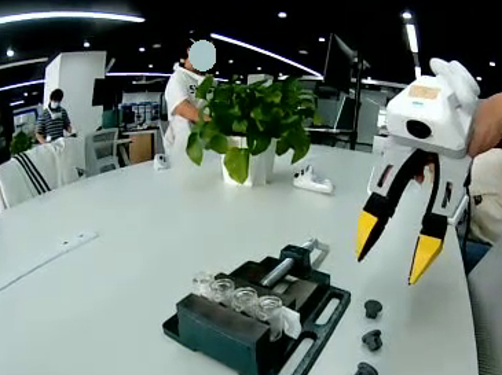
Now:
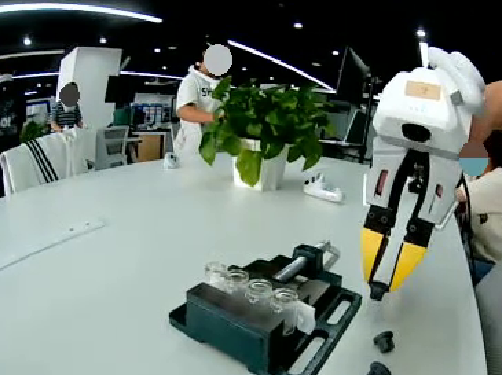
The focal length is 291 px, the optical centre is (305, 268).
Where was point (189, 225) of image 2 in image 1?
[179, 230]
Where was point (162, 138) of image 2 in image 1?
[153, 136]
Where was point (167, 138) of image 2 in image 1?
[157, 136]
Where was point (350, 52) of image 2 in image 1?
[335, 39]
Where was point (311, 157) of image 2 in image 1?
[299, 149]
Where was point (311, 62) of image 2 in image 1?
[298, 50]
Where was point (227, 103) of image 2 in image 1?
[212, 101]
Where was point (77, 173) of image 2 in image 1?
[69, 182]
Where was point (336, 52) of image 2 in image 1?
[322, 39]
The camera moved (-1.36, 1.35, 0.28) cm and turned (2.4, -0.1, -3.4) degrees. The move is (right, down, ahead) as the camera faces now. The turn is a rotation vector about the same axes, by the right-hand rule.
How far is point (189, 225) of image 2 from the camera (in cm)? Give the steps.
Match in image 1: (179, 230)
Lens distortion: too large to triangulate
Depth ≈ 45.4 cm
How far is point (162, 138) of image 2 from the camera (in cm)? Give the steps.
Match in image 1: (153, 136)
Lens distortion: too large to triangulate
Depth ≈ 384.4 cm
